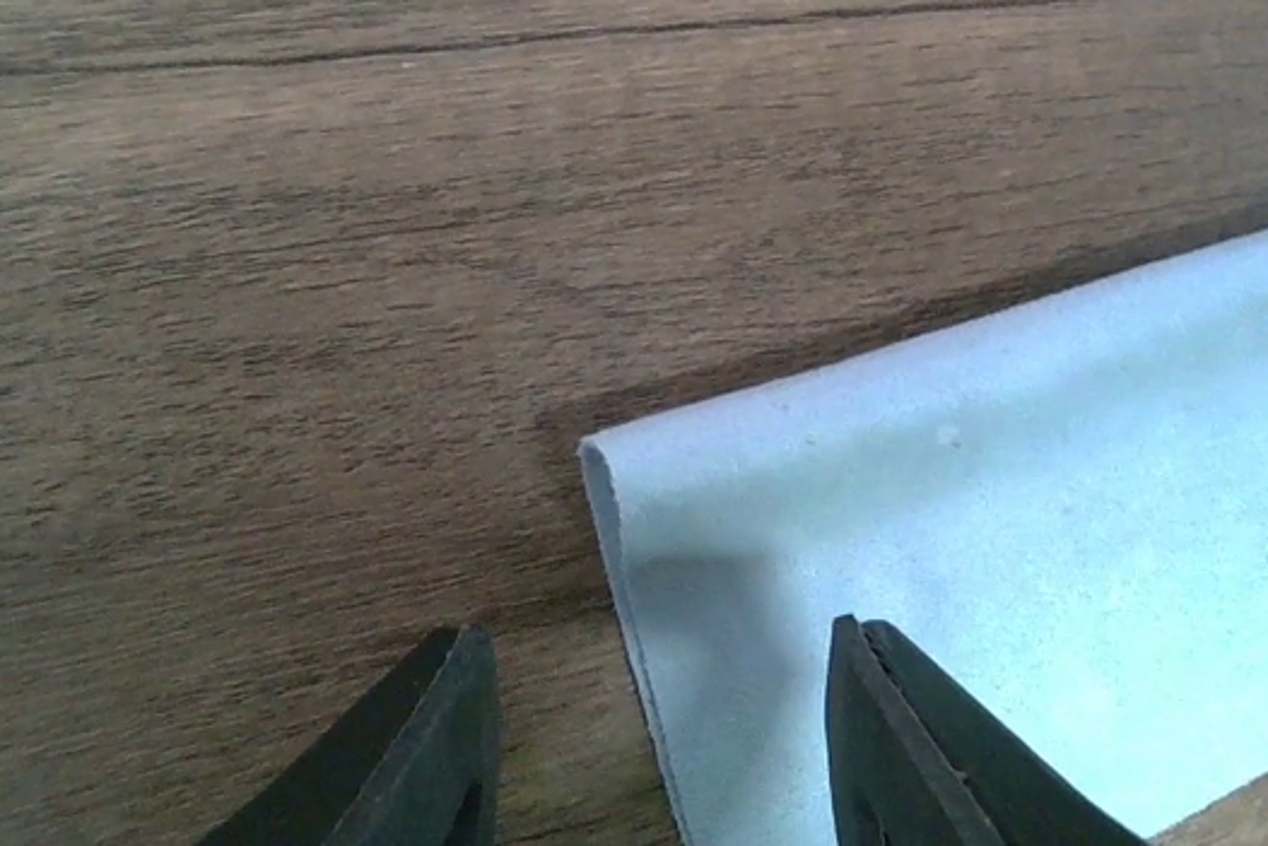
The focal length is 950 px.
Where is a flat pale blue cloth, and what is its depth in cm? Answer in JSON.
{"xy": [1035, 545], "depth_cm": 11.5}
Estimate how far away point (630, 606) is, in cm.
10.1
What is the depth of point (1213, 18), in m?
0.138
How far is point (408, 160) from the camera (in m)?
0.106
